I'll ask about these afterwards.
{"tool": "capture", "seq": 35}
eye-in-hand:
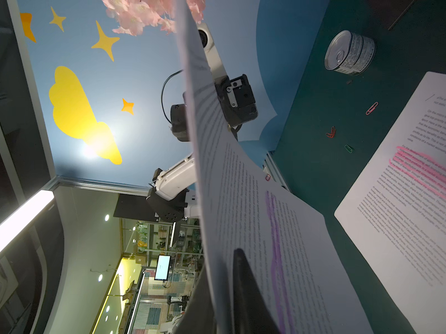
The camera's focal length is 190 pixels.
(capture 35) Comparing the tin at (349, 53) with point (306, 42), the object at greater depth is point (306, 42).
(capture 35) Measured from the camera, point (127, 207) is 1.04m away.
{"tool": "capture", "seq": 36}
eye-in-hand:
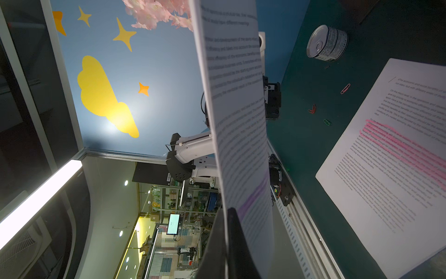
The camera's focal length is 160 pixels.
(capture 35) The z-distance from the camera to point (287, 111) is 0.78m.
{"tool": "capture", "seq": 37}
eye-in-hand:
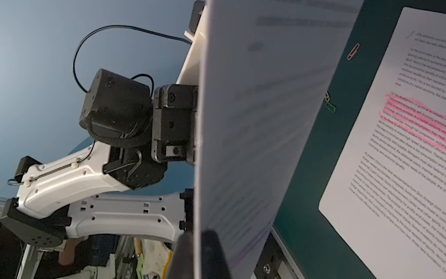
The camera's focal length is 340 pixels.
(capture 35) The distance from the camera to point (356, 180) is 0.40m.
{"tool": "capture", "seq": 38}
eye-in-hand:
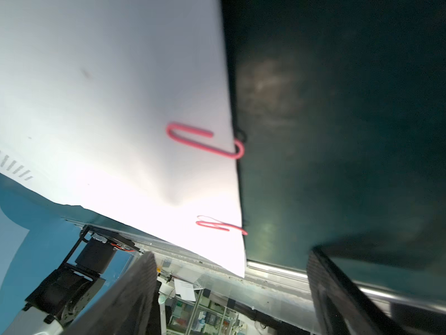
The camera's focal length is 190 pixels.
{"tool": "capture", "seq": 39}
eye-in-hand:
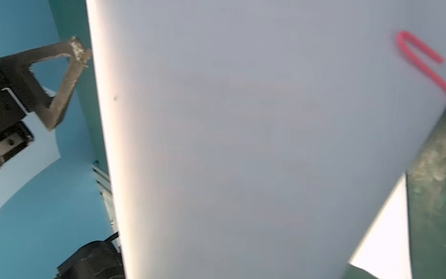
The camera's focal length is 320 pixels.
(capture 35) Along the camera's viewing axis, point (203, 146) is 0.08m out.
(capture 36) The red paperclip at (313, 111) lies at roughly 0.49m from the camera.
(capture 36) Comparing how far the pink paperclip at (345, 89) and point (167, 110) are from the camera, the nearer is the pink paperclip at (345, 89).
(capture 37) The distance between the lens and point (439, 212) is 0.41m.
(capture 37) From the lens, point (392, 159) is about 0.46m away.
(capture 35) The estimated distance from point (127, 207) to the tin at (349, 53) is 1.12m.
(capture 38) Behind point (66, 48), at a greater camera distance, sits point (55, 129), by 0.04m.
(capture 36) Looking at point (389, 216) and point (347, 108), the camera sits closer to point (389, 216).
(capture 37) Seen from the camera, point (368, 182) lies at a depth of 0.49m.
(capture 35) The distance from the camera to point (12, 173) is 1.86m.
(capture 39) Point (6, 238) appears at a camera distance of 0.65m.
